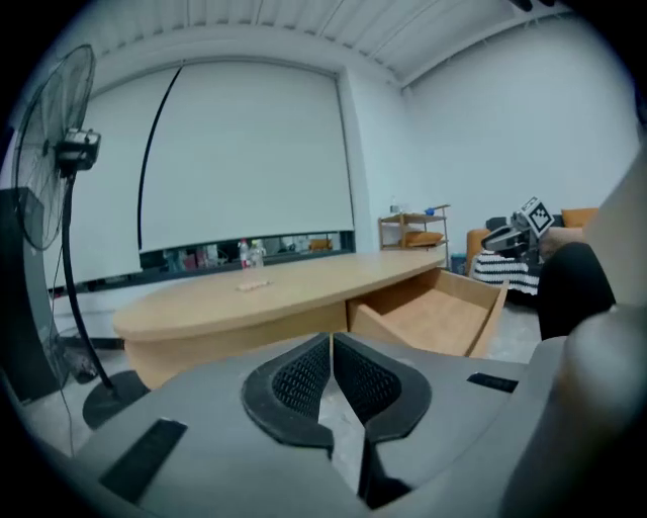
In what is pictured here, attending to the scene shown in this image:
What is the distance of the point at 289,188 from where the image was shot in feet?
3.67

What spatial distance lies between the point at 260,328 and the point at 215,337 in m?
0.07

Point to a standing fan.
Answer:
(61, 152)

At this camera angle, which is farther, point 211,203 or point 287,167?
point 287,167

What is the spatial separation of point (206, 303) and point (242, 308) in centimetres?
9.6

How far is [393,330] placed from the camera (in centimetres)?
20.2

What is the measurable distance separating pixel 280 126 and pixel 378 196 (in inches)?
40.88

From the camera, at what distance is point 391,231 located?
1323mm

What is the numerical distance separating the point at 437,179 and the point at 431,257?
1647 mm

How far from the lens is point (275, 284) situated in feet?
1.09

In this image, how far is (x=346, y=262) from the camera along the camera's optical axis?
563 millimetres

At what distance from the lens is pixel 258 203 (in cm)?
102.7

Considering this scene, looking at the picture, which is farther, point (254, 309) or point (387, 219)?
point (387, 219)

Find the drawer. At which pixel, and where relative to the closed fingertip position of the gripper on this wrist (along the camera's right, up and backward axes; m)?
[434,314], offset (0.248, -0.080, -0.197)

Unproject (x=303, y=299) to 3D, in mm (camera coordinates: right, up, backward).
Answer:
(-34, -63, -225)

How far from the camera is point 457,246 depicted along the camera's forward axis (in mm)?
1377

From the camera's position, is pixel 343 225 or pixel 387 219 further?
pixel 343 225

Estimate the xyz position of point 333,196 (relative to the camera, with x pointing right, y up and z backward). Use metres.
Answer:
(0.058, 0.542, -1.290)

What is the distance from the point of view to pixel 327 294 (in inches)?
9.34
